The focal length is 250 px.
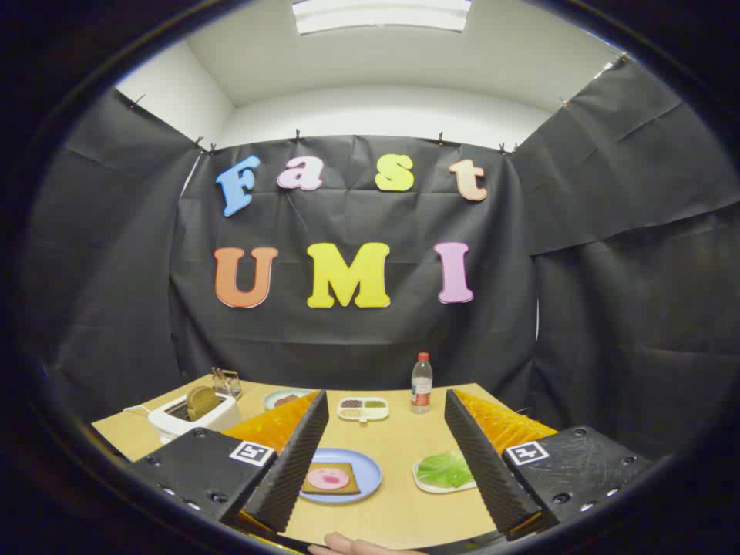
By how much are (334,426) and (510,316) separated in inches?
35.17

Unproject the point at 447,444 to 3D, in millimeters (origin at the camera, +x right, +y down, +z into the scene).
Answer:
(176, 470, 451)

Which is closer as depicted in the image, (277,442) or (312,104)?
(277,442)

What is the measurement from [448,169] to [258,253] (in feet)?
3.40

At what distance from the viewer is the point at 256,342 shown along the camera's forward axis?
38.03 inches

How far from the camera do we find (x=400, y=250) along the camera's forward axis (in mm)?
1073

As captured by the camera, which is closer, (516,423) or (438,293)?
(516,423)

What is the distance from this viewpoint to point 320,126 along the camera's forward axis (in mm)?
1244

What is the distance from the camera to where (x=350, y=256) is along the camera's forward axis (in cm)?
106.5

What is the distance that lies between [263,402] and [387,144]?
1.42 meters

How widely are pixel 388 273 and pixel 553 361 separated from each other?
86.8cm

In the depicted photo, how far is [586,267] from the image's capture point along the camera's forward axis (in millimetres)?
673

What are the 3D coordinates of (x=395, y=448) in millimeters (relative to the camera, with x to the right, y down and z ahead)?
(48, 470, 456)

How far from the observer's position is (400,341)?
100.9 cm

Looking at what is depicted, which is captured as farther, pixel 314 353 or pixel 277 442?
pixel 314 353

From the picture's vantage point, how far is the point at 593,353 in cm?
58.2

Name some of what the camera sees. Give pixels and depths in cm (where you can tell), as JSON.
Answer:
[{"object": "white toaster", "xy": [196, 416]}, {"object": "blue plate", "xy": [364, 465], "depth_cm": 35.6}, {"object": "small wire rack", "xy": [227, 381]}, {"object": "red cap", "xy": [424, 357], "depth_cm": 67.1}, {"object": "leafy greens", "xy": [443, 470]}, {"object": "white divided dish", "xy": [368, 405], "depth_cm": 69.0}]

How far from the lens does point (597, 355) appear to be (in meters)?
0.56
